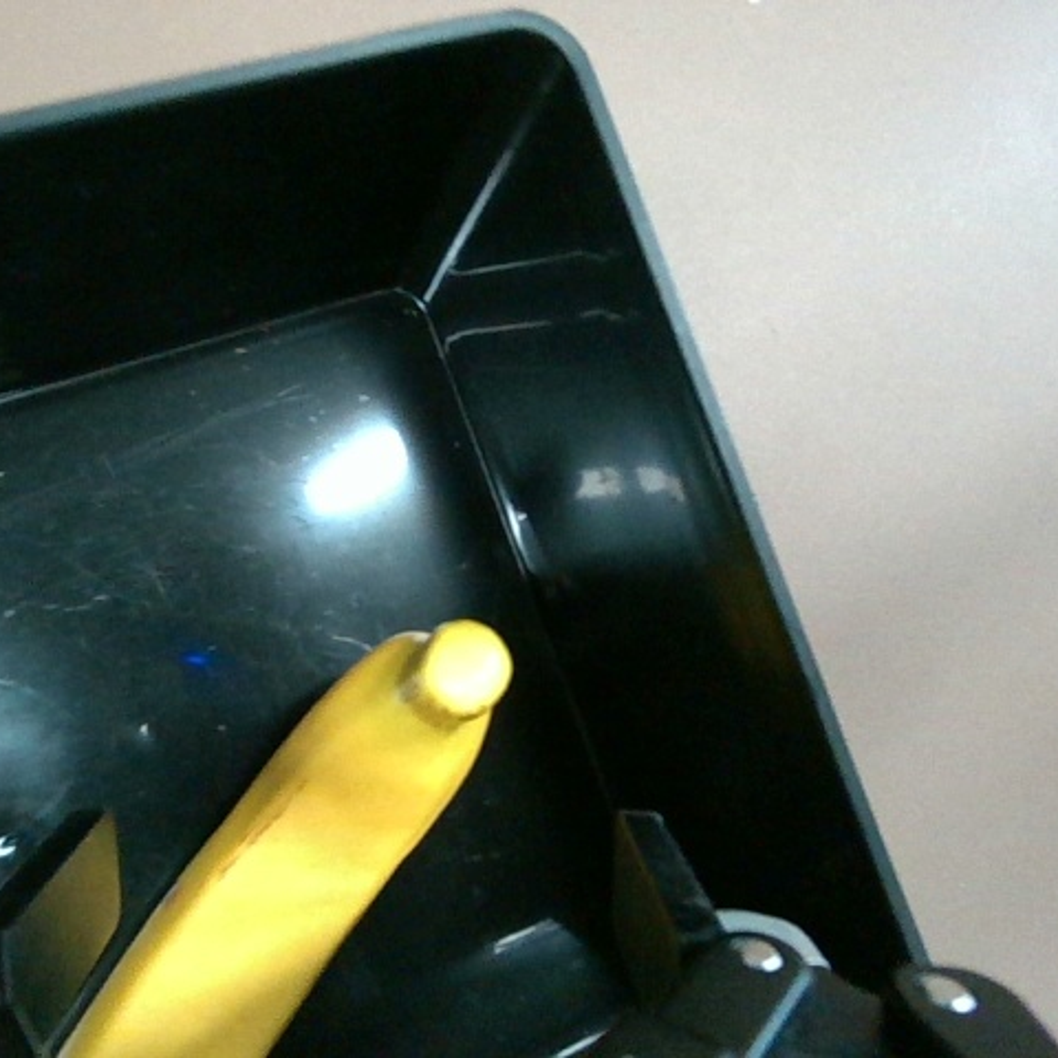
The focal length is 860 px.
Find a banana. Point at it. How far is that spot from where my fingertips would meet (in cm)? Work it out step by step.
Where the fingertips would meet: pixel (365, 861), depth ≈ 16.4 cm
Banana: pixel (232, 948), depth ≈ 18.3 cm
Forward = object depth − fingertip depth = 18.3 − 16.4 = 1.9 cm
Right of the fingertips ≈ -3.0 cm
Down from the fingertips ≈ 2.6 cm
Straight-line distance = √(forward² + right² + down²) = √(1.9² + (-3.0)² + 2.6²) = 4.4 cm
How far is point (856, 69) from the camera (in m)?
0.292
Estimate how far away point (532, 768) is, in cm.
23.8
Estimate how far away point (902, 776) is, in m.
0.265
